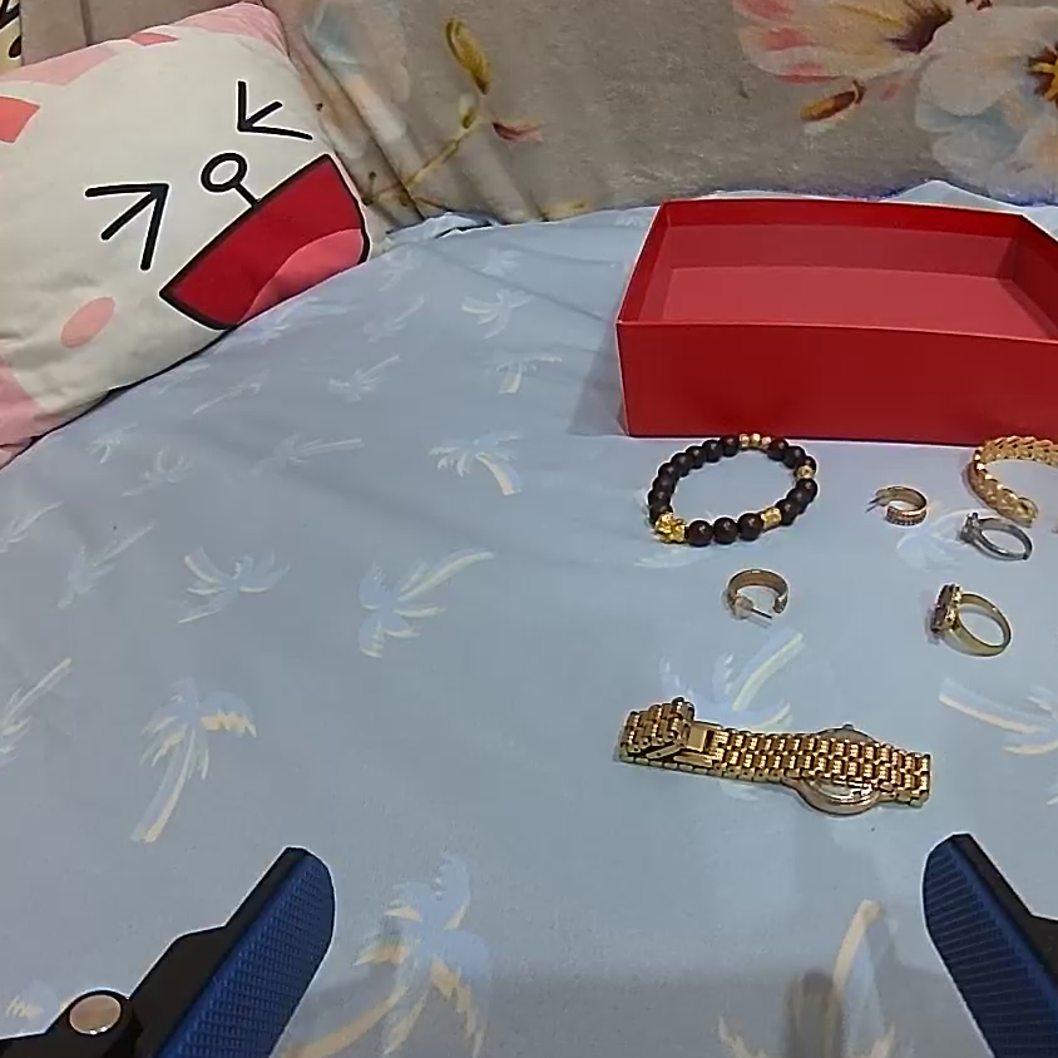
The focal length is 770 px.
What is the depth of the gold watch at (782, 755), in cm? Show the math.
Actual size ≈ 7.3 cm
Endpoints: (628, 716), (928, 793)
Apparent size = √((928 - 628)² + (793 - 716)²) = 310 px
Distance = focal length × actual size / apparent size = 770 × 7.3 / 310 = 18.1 cm
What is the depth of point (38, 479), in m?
0.356
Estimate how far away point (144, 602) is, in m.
0.245
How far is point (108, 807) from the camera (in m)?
0.175
